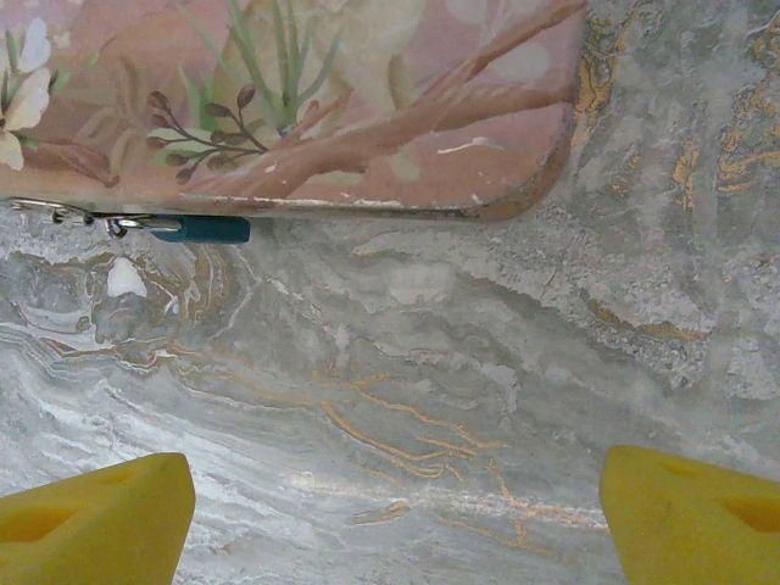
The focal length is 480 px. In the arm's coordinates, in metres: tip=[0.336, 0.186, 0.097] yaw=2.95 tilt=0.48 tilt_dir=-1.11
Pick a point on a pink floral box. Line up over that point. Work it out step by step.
Pink floral box: at (305, 98)
Where the gripper would land: (464, 376)
Offset right in the image ≈ -0.014 m
Offset up in the image ≈ 0.072 m
Image right, in the arm's axes = (cos(yaw), sin(yaw)) = (cos(2.95), sin(2.95)) = (-0.982, 0.190)
Image up, in the arm's axes = (-sin(yaw), cos(yaw)) = (-0.190, -0.982)
Move = offset right × image right + offset up × image up = -0.014 × (-0.982, 0.190) + 0.072 × (-0.190, -0.982) = (0.000, -0.073) m
Target = tip + move = (0.336, 0.186) + (0.000, -0.073) = (0.336, 0.113) m
Distance to move = √(0.000² + (-0.073)²) = 0.073 m
Already lined up (within 0.02 m)? 0.073 ≥ 0.02, so no
